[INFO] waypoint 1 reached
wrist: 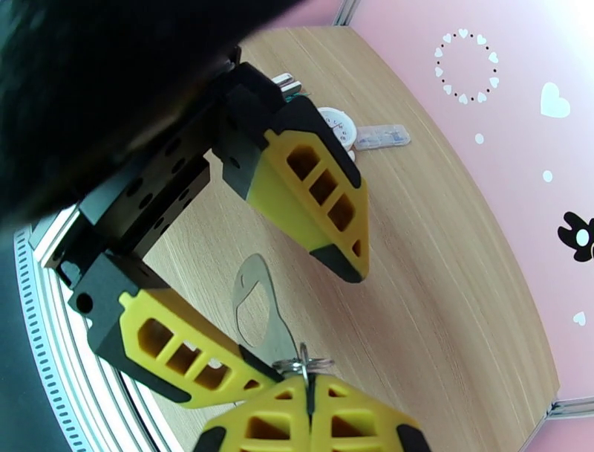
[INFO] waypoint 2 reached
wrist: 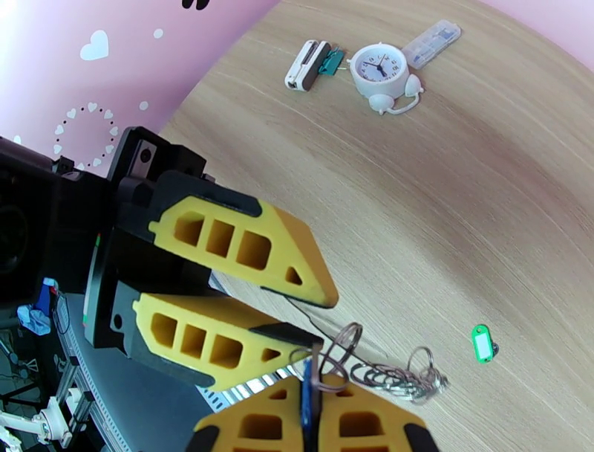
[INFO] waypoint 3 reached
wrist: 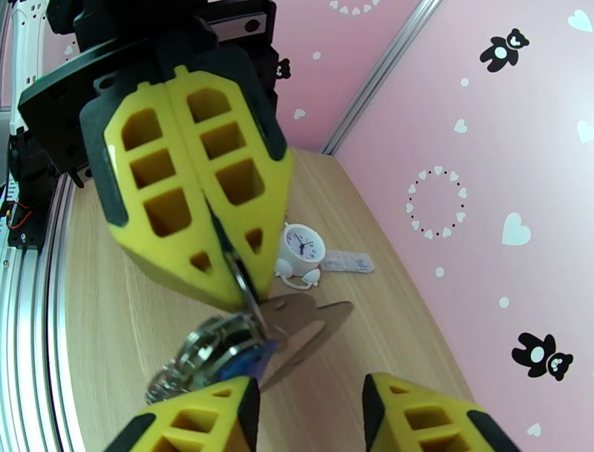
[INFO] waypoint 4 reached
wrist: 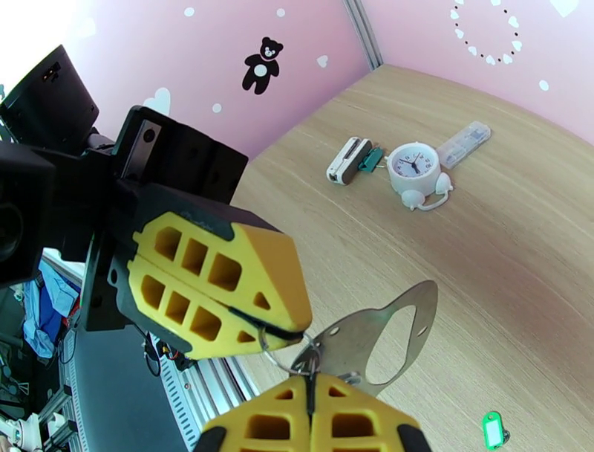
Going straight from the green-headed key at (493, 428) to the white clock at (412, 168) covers 393 mm.
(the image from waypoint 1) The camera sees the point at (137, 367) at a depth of 77 mm.
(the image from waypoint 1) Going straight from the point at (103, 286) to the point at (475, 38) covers 702 mm.
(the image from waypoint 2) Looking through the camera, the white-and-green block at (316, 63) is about 456 mm away.
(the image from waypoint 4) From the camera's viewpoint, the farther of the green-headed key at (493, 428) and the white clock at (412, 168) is the white clock.
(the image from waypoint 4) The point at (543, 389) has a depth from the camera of 238 mm.
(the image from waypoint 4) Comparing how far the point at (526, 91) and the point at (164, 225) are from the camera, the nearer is the point at (164, 225).
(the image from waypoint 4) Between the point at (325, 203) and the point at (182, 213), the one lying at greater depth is the point at (325, 203).
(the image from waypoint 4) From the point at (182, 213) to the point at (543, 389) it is 388 mm.
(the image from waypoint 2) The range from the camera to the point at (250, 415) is 68 mm.
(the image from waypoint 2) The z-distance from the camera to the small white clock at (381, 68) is 401 mm.
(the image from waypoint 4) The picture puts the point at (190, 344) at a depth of 99 mm.
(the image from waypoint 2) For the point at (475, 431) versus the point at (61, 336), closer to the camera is the point at (475, 431).
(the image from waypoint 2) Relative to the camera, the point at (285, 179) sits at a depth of 453 mm.
